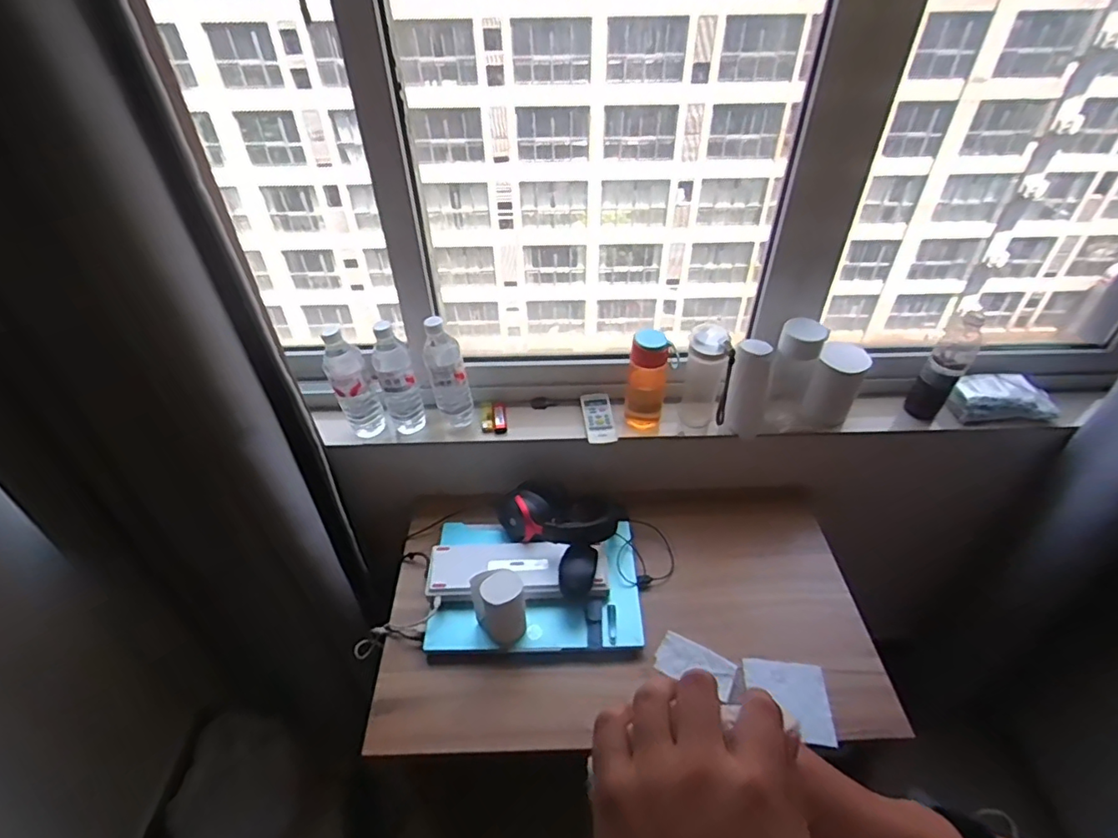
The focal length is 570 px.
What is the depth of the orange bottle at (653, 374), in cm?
103.8
